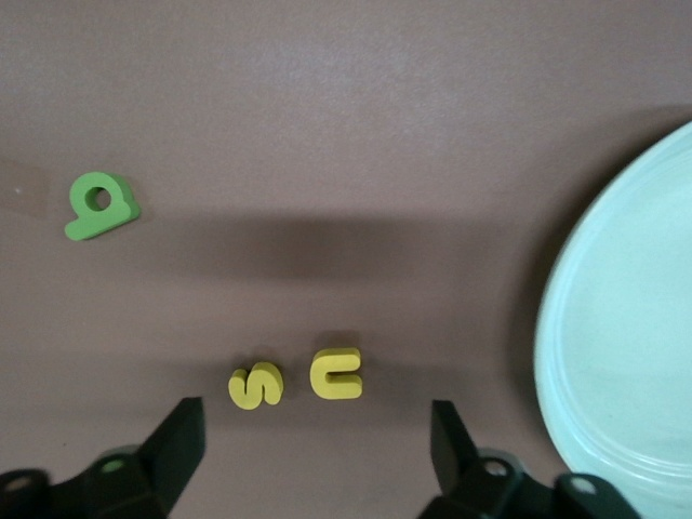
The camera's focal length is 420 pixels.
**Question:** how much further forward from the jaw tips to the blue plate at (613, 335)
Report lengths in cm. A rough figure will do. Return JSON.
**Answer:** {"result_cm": 3}

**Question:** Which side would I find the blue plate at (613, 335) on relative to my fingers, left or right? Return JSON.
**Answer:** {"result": "right"}

